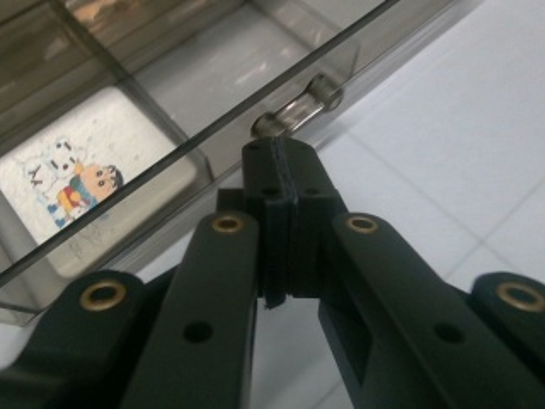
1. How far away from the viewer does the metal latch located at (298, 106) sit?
0.125 m
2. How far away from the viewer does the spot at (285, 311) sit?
0.111 m
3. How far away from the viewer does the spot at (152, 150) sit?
0.128 m
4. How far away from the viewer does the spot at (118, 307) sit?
0.054 m
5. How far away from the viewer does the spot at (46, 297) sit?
0.108 m
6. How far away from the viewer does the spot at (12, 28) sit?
0.169 m
